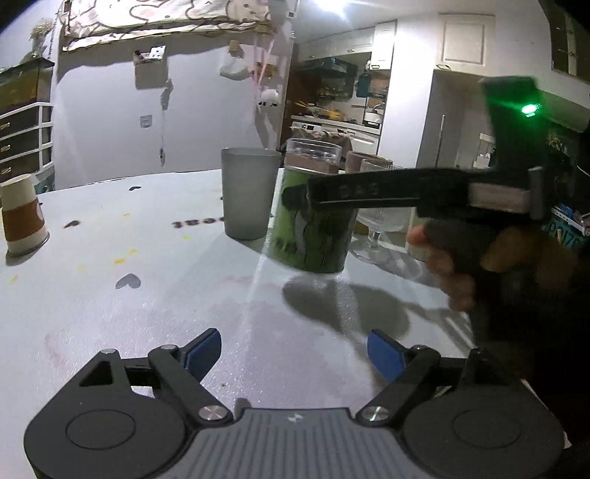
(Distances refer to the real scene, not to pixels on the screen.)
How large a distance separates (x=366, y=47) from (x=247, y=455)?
9.181 ft

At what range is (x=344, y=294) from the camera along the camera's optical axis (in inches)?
10.76

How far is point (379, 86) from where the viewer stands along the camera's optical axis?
6.644ft

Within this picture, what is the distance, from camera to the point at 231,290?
0.842 ft

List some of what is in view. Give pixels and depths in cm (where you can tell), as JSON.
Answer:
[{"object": "clear cup", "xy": [313, 151]}, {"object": "paper cup", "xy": [21, 217]}, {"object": "stemmed glass", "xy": [376, 220]}, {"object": "frosted grey tumbler", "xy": [250, 191], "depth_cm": 31.4}, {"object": "white table", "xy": [148, 294], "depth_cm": 23.2}]

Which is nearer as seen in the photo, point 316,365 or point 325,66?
point 316,365

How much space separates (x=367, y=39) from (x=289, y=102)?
4.807 feet

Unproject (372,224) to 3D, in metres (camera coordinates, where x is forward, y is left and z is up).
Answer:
(0.311, -0.092, 0.051)

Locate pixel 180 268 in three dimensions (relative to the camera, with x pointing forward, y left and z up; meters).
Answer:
(0.275, 0.121, 0.000)

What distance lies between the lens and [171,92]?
92.8cm

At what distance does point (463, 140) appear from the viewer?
1.731 metres

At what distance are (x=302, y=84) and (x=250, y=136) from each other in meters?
2.498

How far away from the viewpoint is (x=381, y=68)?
5.687 feet

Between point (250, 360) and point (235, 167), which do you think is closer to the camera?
point (250, 360)

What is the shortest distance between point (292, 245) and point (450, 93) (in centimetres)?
208.7

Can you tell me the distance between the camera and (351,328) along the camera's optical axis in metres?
0.232

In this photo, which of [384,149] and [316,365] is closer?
[316,365]

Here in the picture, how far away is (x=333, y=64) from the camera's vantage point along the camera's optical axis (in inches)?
92.22
